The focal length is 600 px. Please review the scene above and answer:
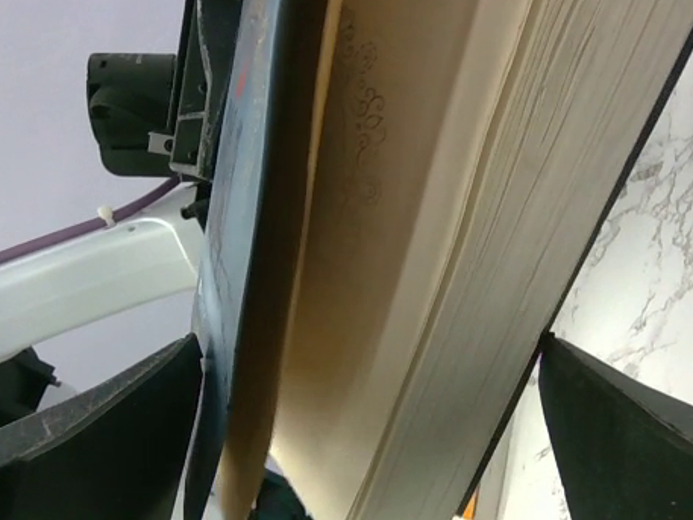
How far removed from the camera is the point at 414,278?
11.7cm

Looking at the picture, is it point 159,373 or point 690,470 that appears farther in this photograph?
point 159,373

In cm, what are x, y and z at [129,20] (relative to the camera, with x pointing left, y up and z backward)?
(27.6, 30.6, -77.0)

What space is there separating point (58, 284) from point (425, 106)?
1.111ft

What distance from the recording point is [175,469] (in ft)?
0.43

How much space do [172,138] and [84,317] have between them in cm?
17.8

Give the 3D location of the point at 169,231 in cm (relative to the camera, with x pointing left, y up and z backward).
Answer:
(11.1, 1.8, -37.7)

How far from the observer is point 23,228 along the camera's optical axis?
757 mm

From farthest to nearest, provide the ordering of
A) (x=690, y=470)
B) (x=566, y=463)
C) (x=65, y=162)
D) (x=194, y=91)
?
(x=65, y=162), (x=194, y=91), (x=566, y=463), (x=690, y=470)

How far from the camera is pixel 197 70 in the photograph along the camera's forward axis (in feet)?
0.86

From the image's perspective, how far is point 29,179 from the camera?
754 millimetres

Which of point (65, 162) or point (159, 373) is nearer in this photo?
point (159, 373)

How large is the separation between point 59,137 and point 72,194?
0.07 m

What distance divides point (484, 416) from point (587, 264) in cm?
31.2

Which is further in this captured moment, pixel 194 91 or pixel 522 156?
pixel 194 91

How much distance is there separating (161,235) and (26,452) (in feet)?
1.01

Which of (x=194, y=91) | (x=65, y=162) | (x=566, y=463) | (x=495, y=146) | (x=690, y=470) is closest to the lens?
(x=690, y=470)

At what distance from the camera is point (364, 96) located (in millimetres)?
119

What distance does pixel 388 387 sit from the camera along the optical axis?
126 mm

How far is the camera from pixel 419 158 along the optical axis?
0.11 meters

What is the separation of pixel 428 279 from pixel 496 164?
26 mm

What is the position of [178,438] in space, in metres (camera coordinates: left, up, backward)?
(0.038, -0.040, -0.133)

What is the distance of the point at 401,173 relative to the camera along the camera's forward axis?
115mm
